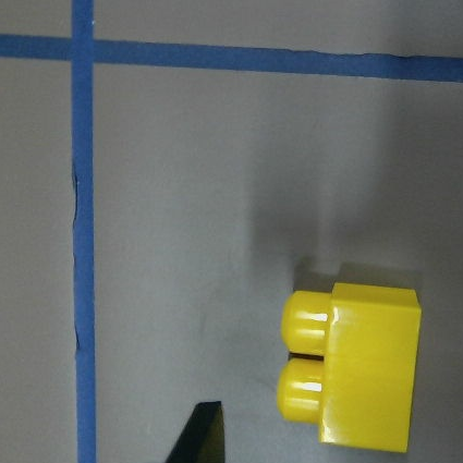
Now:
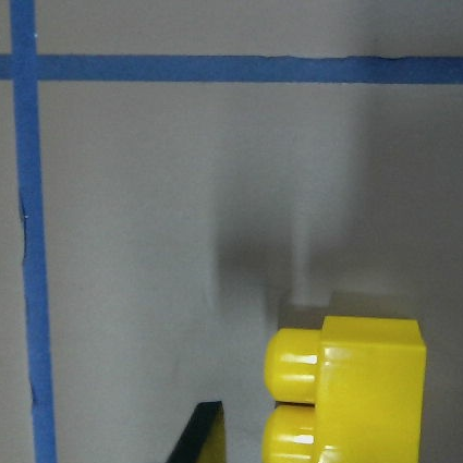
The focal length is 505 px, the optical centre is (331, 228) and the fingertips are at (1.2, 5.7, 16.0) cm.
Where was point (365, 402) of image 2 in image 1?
[367, 355]
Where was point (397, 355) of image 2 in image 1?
[396, 315]
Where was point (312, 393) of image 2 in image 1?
[321, 346]
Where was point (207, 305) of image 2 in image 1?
[233, 268]
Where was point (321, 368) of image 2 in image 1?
[331, 325]
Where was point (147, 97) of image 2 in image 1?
[188, 82]
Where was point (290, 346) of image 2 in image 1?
[304, 305]
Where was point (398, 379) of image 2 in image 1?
[395, 336]
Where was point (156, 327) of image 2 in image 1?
[188, 286]
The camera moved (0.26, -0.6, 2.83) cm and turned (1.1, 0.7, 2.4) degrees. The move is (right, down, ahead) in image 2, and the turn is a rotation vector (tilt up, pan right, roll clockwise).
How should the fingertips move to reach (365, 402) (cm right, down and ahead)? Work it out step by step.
Same point in image 1: (367, 355)
Lens distortion: small
With the camera's turn undone = (367, 355) rotated by (-1.1, -0.7, -2.4) degrees = (366, 364)
Disparity in y = 364 - 402 = -38 px
Pixels from centre = 364 - 228 = 136 px
Depth = (focal length * move down - pixels from centre * move ahead) / disparity = (505 * (-0.6) - 136 * 2.83) / (-38) = (-303 - 384.88) / (-38) = -687.88 / (-38) = 18.1 cm
Right of the camera = (x - centre x) * depth / focal length = (365 - 331) * 18.1 / 505 = 1.2 cm
Down from the camera = (y - centre y) * depth / focal length = (402 - 228) * 18.1 / 505 = 6.2 cm
From the fingertips = (right, down, depth) - fingertips = (1.2, 6.2, 18.1) - (1.2, 5.7, 16.0) = (0.0, 0.5, 2.1) cm
Between the fingers? no
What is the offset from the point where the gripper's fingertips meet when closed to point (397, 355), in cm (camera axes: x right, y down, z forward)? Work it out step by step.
Same point in image 1: (396, 315)
Lens distortion: small
With the camera's turn undone = (396, 315) rotated by (-1.1, -0.7, -2.4) degrees = (394, 322)
Disparity in y = 322 - 355 = -33 px
Pixels from centre = 322 - 228 = 94 px
Depth = (focal length * move down - pixels from centre * move ahead) / disparity = (505 * (-0.6) - 94 * 2.83) / (-33) = (-303 - 266.02) / (-33) = -569.02 / (-33) = 17.2 cm
Right of the camera = (x - centre x) * depth / focal length = (397 - 331) * 17.2 / 505 = 2.2 cm
Down from the camera = (y - centre y) * depth / focal length = (355 - 228) * 17.2 / 505 = 4.3 cm
From the fingertips = (right, down, depth) - fingertips = (2.2, 4.3, 17.2) - (1.2, 5.7, 16.0) = (1.0, -1.4, 1.2) cm
Between the fingers? maybe
